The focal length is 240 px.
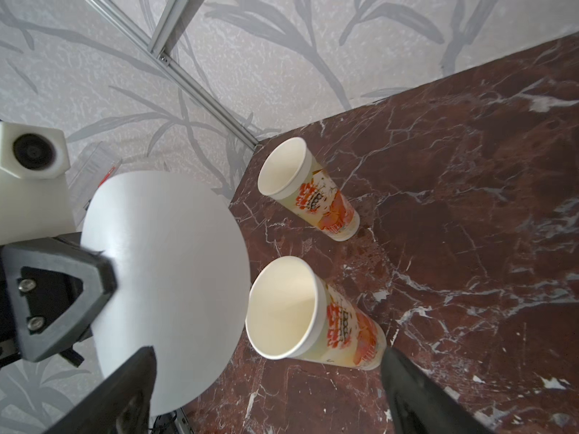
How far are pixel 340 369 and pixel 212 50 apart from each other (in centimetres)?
70.6

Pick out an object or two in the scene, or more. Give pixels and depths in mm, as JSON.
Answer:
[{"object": "leak-proof paper", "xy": [167, 281], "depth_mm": 117}]

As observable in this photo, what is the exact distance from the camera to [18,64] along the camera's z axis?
495mm

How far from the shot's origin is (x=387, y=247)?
37.4 centimetres

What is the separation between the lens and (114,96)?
618 mm

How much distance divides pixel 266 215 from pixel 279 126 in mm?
313

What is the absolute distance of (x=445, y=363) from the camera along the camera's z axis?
273mm

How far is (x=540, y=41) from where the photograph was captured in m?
0.377

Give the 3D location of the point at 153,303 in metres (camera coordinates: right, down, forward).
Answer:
(-0.068, 0.040, 0.115)

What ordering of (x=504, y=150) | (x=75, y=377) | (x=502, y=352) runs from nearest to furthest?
(x=502, y=352)
(x=504, y=150)
(x=75, y=377)

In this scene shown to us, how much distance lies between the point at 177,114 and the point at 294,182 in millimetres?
605

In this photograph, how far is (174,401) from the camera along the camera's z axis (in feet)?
0.396

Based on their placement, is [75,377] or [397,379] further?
[75,377]

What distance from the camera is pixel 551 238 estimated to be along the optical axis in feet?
0.884

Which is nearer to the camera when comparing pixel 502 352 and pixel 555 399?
pixel 555 399

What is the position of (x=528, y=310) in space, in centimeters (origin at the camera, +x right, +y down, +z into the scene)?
(22.5, 8.2, 25.5)

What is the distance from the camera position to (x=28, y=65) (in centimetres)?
50.6

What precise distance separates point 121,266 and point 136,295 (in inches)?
0.61
